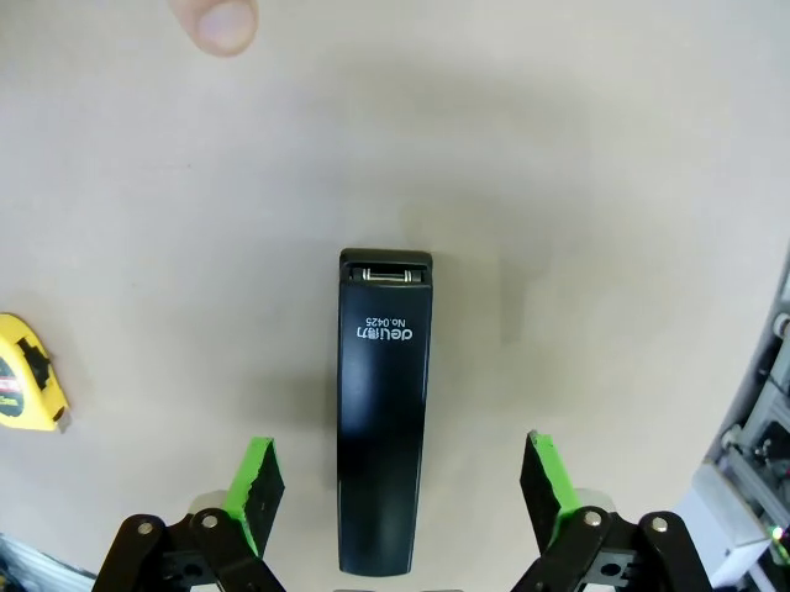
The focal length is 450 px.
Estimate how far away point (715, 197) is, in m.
0.154
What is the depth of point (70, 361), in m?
0.173
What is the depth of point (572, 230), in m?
0.158
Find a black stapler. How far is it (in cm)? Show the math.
Location: (384, 408)
Edge pixels: (337, 412), (424, 414)
Span in the image = √((424 − 337)² + (414 − 412)²) = 87 px
Physical span ≈ 2.7 cm
Distance from the camera = focal length × physical span / span in the image = 450 × 2.7 / 87 = 14.0 cm
